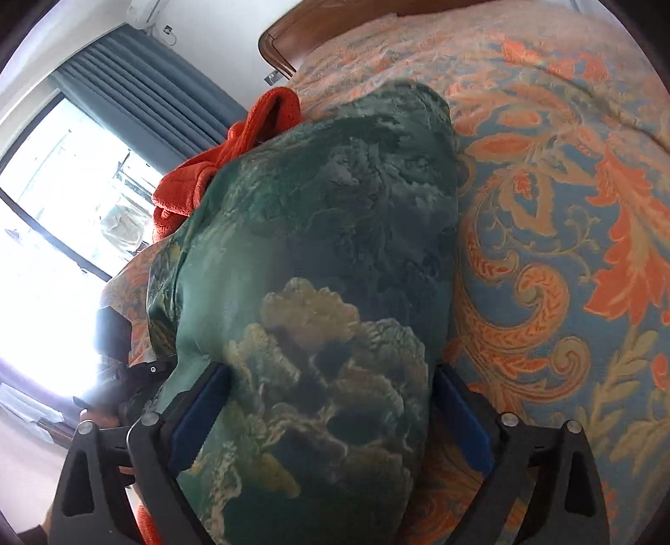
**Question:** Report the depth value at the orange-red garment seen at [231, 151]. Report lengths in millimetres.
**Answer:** 519 millimetres.

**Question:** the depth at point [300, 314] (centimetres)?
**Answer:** 9.6 centimetres.

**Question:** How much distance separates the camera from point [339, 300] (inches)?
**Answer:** 3.8 inches.

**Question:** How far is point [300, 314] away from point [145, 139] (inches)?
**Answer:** 79.0 inches.

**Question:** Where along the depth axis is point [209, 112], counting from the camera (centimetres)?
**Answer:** 166.1 centimetres.

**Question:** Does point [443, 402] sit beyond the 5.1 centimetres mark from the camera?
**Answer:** Yes.

